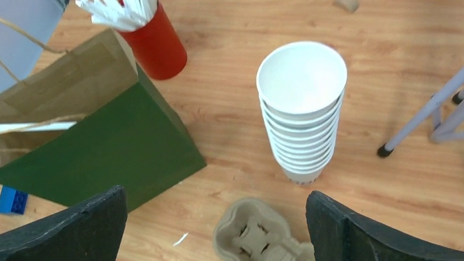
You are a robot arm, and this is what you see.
Current distance from fingertips to the bag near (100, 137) (cm)? Tell me briefly.
Answer:
About 27.5 cm from the bag.
